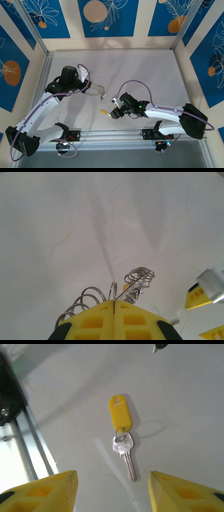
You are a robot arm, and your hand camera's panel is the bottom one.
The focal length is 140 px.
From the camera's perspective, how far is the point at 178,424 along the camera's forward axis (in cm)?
13.8

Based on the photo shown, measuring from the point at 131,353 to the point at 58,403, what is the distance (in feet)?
0.415

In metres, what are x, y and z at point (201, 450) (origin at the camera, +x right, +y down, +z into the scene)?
(0.081, 0.020, 0.126)

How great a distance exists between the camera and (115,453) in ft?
0.529

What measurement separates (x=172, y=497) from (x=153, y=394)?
0.385ft

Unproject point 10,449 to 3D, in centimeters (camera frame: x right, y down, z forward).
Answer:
(-18.1, 3.9, 24.8)

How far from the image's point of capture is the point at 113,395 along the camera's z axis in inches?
6.94

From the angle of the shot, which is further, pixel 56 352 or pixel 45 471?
pixel 56 352

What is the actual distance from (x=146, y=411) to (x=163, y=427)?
0.025 m

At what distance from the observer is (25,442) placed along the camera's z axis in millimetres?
235

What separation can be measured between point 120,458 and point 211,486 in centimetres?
8.6

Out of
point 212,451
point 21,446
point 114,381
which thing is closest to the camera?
point 212,451

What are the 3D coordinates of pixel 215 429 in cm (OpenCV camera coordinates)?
(9.2, 0.2, 12.5)

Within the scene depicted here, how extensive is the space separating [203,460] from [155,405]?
7.0 centimetres

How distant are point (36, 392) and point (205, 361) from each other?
249 mm

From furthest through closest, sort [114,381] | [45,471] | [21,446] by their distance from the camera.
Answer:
[21,446] → [45,471] → [114,381]

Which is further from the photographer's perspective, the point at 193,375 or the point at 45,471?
the point at 45,471

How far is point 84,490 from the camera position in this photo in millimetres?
169

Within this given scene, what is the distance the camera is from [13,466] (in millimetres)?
236

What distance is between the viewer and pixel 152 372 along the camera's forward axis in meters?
0.160

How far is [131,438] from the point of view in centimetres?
15.5

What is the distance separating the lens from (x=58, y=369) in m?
0.232

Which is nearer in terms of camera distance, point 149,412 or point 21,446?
point 149,412
